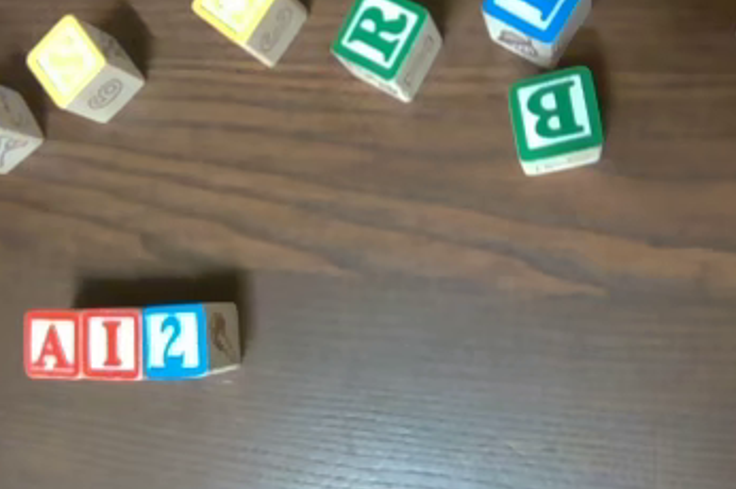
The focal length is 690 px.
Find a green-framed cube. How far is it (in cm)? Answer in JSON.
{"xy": [390, 41], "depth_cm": 26.1}
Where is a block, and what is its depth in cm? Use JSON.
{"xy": [247, 5], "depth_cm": 27.4}
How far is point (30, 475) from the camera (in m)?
0.343
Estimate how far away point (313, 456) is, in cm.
30.6
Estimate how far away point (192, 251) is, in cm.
31.7
